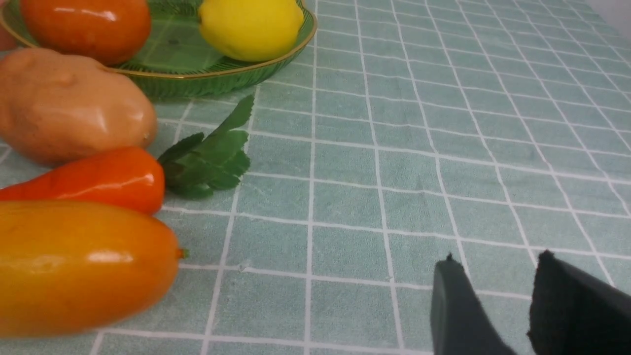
[request] For this image, determine the depth of the point at [260, 310]. I need it in meters.
[reply] Roughly 0.23 metres from the viewpoint.
[request] is the point at [437, 87] more distant from the lens than the point at [224, 299]
(yes/no)
[reply] Yes
[request] Depth to the point at [62, 282], please. I need it in meters.
[reply] Estimated at 0.18 metres.
[request] Find the real distance, not the image one, between the point at [437, 87] and the point at [62, 282]. I need it in meters.
[reply] I get 0.35 metres.
